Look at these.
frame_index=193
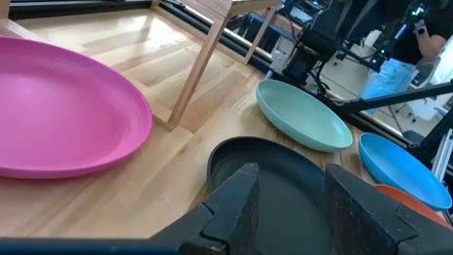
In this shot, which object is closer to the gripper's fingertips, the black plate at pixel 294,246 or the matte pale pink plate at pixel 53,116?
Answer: black plate
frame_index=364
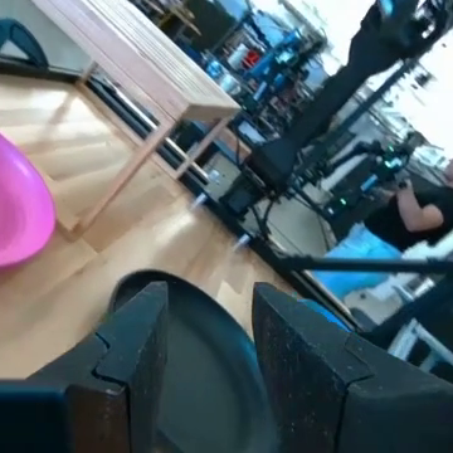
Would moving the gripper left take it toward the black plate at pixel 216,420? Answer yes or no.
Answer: no
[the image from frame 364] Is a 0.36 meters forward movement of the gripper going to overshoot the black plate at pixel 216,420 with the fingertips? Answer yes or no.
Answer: yes
